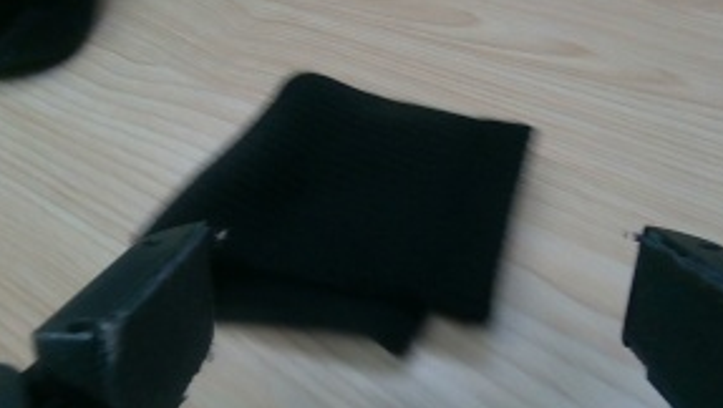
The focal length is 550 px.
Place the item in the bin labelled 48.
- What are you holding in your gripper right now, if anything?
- Nothing, the gripper is open.
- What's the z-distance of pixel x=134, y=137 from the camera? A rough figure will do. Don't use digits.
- twenty-one centimetres
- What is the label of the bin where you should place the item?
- Bin 48
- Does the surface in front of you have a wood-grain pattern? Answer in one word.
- Yes
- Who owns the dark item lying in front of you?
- I can't tell who owns it from the photo.
